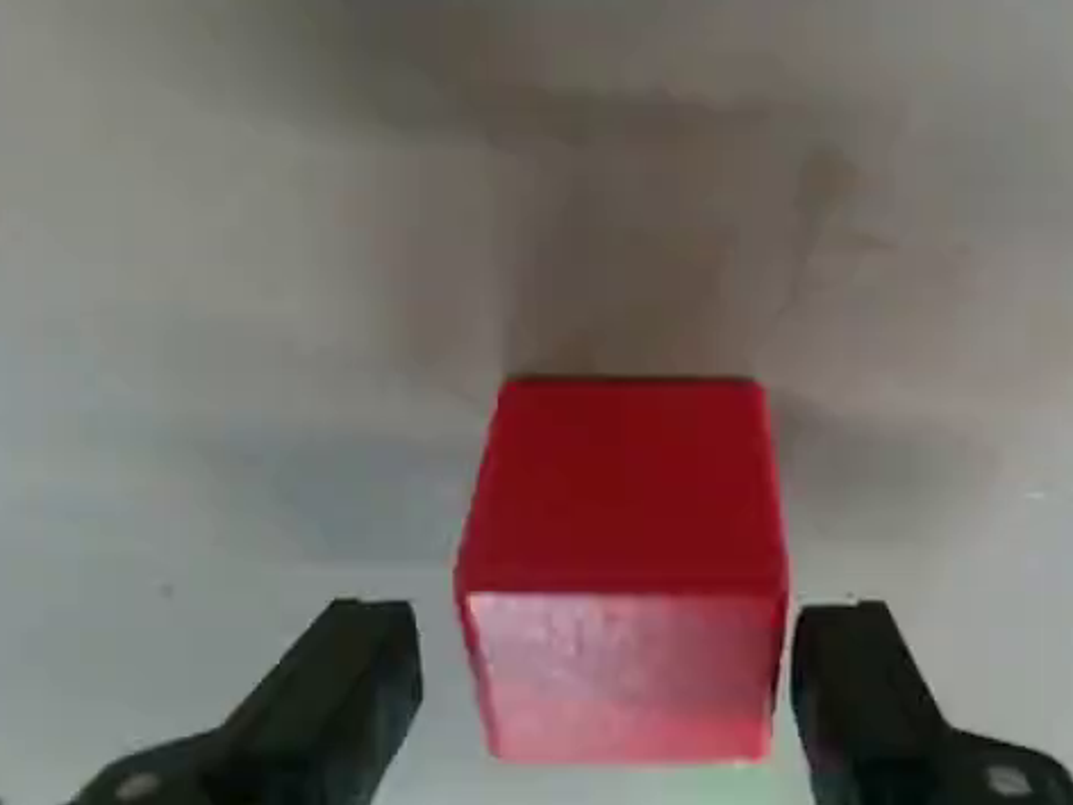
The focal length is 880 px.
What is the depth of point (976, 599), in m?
0.204
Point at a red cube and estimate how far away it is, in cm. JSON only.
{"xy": [624, 553], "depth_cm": 13.1}
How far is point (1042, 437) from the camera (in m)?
0.175
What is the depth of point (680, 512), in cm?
13.8
